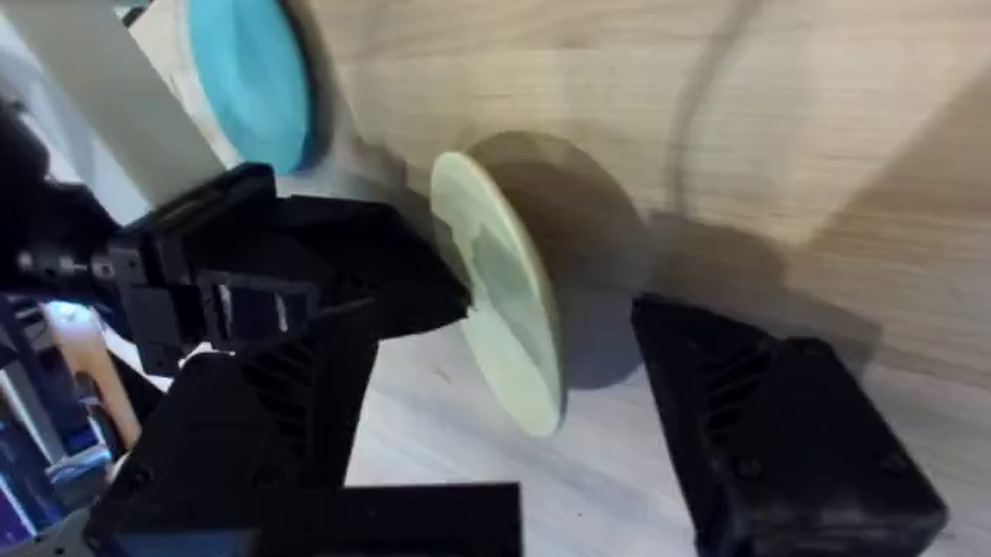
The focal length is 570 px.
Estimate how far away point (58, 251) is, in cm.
24.1
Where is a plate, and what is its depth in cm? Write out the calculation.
Location: (504, 302)
Edges: (464, 153), (541, 436)
Apparent span = √((541 − 464)² + (436 − 153)²) = 293 px
Actual span ≈ 10.7 cm
Distance from the camera = focal length × actual span ÷ apparent span = 570 × 10.7 ÷ 293 = 20.8 cm
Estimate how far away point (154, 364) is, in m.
0.23
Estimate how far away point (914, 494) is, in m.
0.10
